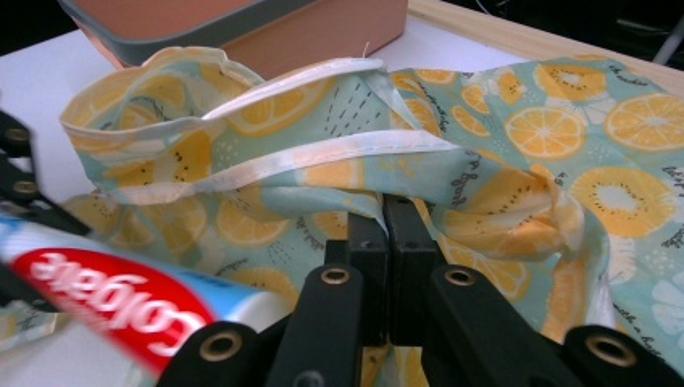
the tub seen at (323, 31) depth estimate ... 28cm
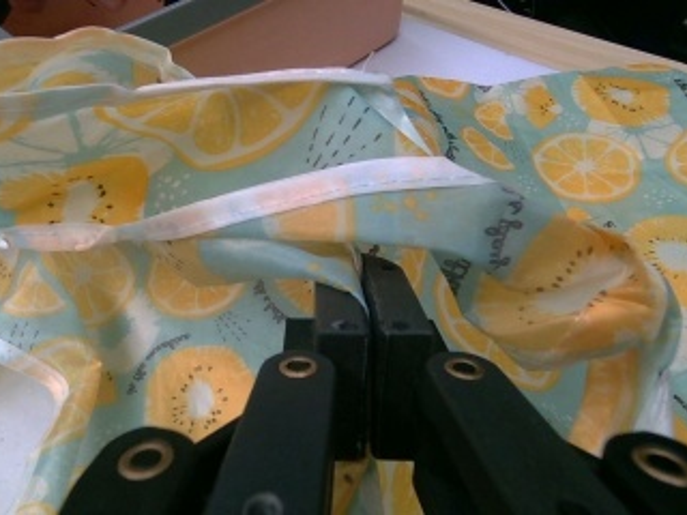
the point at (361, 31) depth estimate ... 32cm
